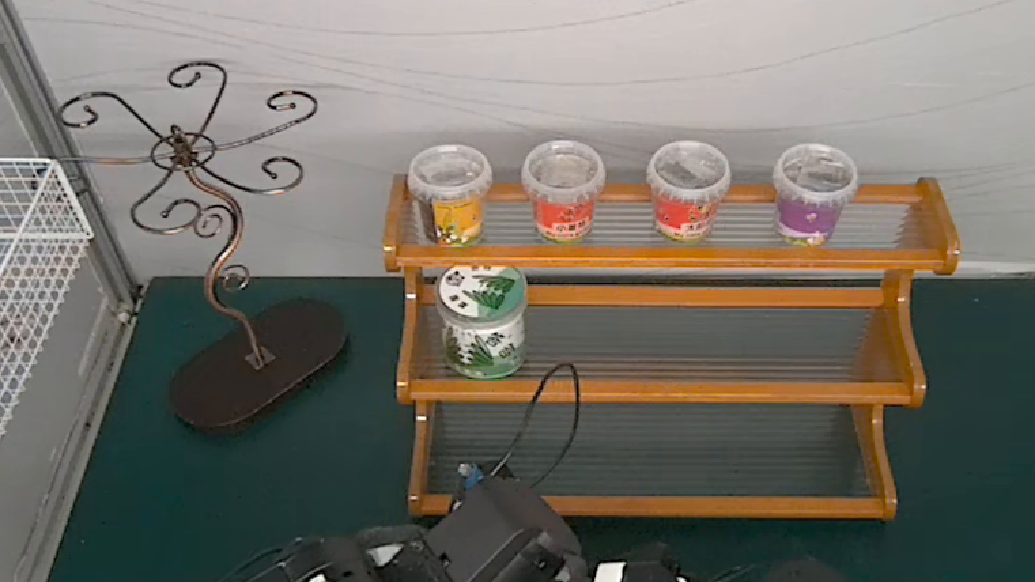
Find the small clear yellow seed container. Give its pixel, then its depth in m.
(450, 181), 0.828 m
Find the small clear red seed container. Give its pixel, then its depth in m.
(563, 180), 0.837 m
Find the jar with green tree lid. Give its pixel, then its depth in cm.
(483, 305), 89.4 cm
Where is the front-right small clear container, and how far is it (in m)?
(813, 180), 0.842 m
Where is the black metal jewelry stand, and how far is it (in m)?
(284, 343), 1.156 m
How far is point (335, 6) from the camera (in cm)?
99.4
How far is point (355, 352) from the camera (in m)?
1.19
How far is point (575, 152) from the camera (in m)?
0.86
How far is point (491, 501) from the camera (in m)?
0.52
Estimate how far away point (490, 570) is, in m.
0.51
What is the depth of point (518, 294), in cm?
91.1
